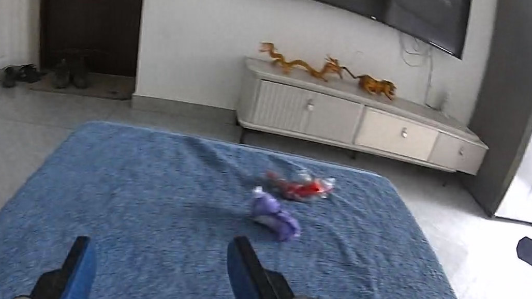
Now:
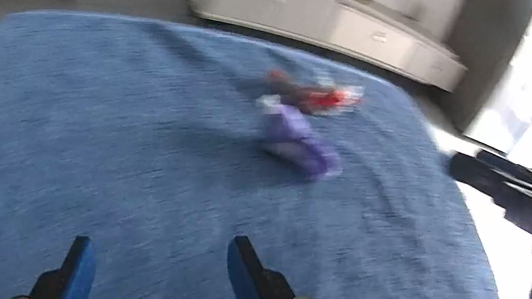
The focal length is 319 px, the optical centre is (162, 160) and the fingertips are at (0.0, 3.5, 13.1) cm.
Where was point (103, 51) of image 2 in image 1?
[153, 156]
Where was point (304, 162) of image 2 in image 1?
[280, 229]
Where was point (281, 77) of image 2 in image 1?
[274, 176]
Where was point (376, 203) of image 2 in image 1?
[336, 256]
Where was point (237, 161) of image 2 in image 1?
[232, 227]
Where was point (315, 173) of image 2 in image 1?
[287, 235]
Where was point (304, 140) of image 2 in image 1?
[278, 214]
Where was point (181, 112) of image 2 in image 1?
[200, 197]
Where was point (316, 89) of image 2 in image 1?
[298, 183]
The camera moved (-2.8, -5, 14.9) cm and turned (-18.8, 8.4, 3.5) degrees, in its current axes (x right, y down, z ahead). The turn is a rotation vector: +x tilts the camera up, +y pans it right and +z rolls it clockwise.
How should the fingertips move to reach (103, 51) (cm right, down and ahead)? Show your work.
Match in image 1: (153, 156)
Lens distortion: small
Corrected for the turn = (153, 156) rotated by (18.8, -8.4, -3.5) degrees = (100, 48)
Shift in x = 100 - 103 = -3 px, too small to triangulate
Depth by eye: about 31.6 cm
Right of the camera: about -6.2 cm
Down from the camera: about -11.3 cm
Offset = (right, down, depth) - fingertips = (-6.2, -11.3, 31.6) - (0.0, 3.5, 13.1) = (-6.2, -14.8, 18.5) cm
Between the fingers? no
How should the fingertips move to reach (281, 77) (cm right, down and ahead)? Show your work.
Match in image 1: (274, 176)
Lens distortion: large, but it mostly cancels out here
Corrected for the turn = (274, 176) rotated by (18.8, -8.4, -3.5) degrees = (224, 65)
Shift in x = 224 - 281 = -57 px
Pixels from centre = 224 - 162 = 62 px
Depth = (focal length * move right - pixels from centre * move ahead) / shift = (319 * (-2.8) - 62 * 14.9) / (-57) = (-893.2 - 923.8) / (-57) = -1817 / (-57) = 31.9 cm
Right of the camera: about 12.9 cm
Down from the camera: about -8.9 cm
Offset = (right, down, depth) - fingertips = (12.9, -8.9, 31.9) - (0.0, 3.5, 13.1) = (12.9, -12.4, 18.8) cm
Between the fingers? no
